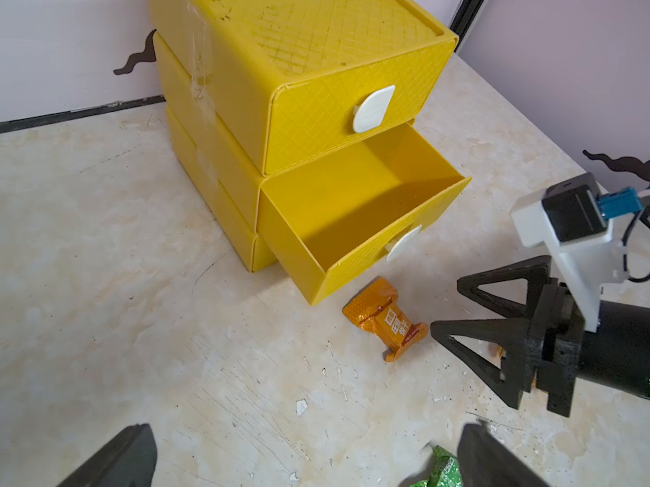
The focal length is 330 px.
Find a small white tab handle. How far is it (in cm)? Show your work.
Position in the image: (371, 111)
Endpoints: (352, 128), (393, 94)
Size in pixels = √((393 − 352)² + (128 − 94)²) = 53 px
Real size ≈ 4.1 cm
Depth = focal length × real size / size in pixels = 330 × 4.1 / 53 = 25.5 cm
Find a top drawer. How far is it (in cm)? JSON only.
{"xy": [286, 47], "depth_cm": 21.8}
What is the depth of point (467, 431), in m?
0.092
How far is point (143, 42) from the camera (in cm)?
46.8
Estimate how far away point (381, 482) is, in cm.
30.5
